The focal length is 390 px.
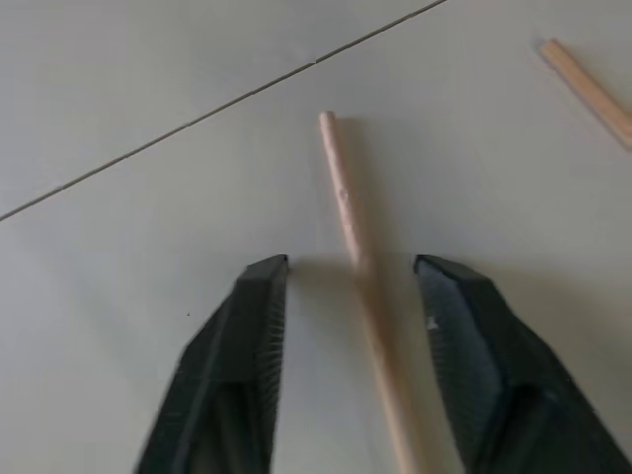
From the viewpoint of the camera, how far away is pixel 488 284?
3.23 inches

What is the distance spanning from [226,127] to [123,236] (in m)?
0.044

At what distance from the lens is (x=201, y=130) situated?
118mm

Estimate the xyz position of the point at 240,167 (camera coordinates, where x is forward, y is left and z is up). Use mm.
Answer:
(114, 22, 21)

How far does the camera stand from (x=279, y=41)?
123 millimetres

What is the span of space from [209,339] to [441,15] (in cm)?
11.4

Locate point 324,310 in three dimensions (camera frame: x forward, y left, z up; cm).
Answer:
(10.1, -0.2, -1.9)

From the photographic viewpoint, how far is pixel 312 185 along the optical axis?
0.110 m

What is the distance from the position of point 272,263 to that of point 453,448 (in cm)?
6.1

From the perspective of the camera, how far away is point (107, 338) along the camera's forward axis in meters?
0.104

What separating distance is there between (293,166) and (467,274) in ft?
0.182

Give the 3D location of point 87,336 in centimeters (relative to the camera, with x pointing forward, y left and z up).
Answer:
(10.5, 6.2, -2.7)

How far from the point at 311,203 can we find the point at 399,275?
3.1 cm

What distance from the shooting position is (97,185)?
4.60 inches

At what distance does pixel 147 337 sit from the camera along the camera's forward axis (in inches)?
4.03

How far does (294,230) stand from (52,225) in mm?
73

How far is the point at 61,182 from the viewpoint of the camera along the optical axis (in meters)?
0.118

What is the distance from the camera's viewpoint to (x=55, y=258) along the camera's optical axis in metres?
0.112
